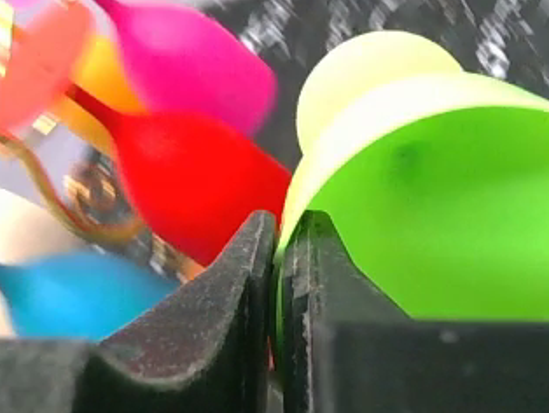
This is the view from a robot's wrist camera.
[request] Give me the depth of the point at 79,399. A rough figure will do.
[reply] Roughly 4 centimeters
[request] Of the point at 525,209 and the point at 172,53, which sits deeper in the scene?
[reply] The point at 172,53
[request] Given the point at 451,256 and the point at 42,300, return the one farther from the camera.
[reply] The point at 42,300
[request] Which is farther away in this picture, the point at 437,329 or the point at 298,303?
[reply] The point at 298,303
[request] Kindly provide the distance between the point at 298,303 and the point at 451,256. A rough figure will do.
[reply] Roughly 11 centimeters
